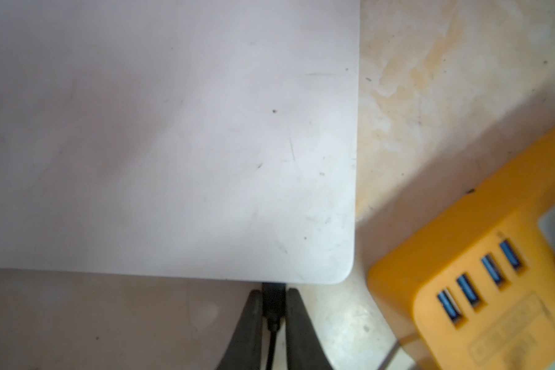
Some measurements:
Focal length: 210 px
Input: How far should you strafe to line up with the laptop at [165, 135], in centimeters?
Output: I'd say 4.6 cm to the left.
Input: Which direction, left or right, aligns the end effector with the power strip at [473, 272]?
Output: Hmm, right.
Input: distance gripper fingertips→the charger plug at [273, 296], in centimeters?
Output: Around 0.6 cm to the charger plug at [273, 296].
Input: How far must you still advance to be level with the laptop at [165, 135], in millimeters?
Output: About 26 mm.
